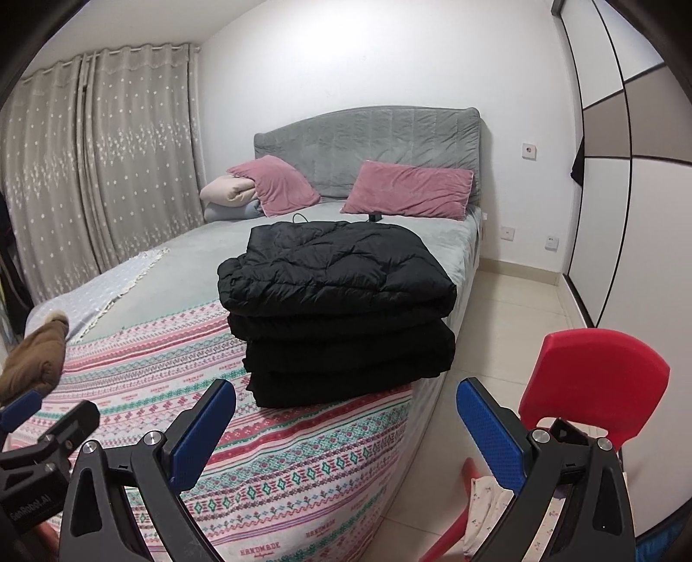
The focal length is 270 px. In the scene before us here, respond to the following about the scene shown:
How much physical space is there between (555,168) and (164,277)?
2.067 meters

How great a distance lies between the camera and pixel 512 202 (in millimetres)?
1349

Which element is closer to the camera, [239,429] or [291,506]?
[291,506]

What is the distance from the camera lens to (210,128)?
2.188 m

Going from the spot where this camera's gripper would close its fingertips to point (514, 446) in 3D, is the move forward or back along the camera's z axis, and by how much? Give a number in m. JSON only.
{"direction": "back", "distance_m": 0.068}

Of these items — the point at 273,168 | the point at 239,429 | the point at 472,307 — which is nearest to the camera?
the point at 239,429

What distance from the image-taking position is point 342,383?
11.19 inches

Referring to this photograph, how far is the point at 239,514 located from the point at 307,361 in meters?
0.173

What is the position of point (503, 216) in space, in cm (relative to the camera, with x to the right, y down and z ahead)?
(95.7, -56.1, 142.0)

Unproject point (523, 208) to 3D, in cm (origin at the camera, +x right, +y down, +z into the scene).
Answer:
(106.7, -60.3, 132.7)

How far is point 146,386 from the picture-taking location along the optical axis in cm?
32.4

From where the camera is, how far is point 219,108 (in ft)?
6.597

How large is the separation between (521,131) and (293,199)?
1550 mm

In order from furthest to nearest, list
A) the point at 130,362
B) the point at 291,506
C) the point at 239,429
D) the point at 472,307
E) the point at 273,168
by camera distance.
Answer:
the point at 273,168 → the point at 472,307 → the point at 130,362 → the point at 239,429 → the point at 291,506

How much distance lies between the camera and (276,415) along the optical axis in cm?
28.3

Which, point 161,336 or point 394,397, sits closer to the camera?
point 394,397

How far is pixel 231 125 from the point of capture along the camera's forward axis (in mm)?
2060

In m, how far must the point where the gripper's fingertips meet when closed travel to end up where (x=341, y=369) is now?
0.153

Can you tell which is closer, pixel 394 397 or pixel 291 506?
pixel 291 506

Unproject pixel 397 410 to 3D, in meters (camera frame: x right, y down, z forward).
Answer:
(0.056, 0.124, 0.301)

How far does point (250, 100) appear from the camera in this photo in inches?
72.23

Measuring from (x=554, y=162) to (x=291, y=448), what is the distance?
1824 mm

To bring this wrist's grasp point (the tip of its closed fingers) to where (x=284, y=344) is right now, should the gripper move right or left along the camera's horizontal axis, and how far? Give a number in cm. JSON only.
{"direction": "left", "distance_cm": 6.7}

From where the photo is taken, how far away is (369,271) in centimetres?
26.9

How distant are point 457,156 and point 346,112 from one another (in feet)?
2.726

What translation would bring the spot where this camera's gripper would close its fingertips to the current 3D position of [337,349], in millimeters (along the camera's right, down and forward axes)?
(-14, 7, 144)

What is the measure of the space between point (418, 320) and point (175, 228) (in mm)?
2954
